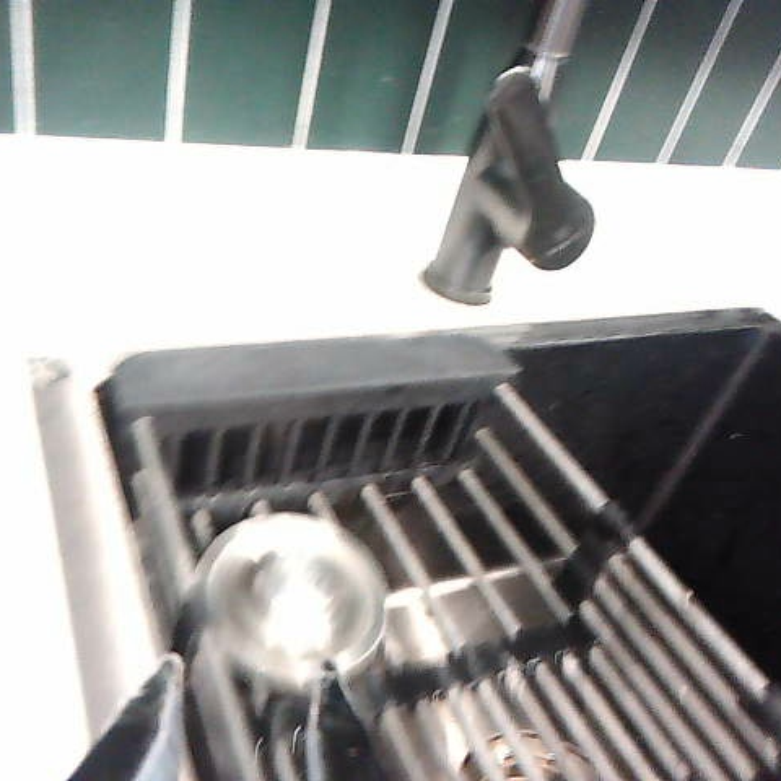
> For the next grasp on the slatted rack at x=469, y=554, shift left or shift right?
Right.
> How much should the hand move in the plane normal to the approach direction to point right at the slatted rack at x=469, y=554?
83 millimeters right, then 176 millimeters down.
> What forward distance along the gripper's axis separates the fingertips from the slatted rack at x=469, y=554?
227 millimeters.
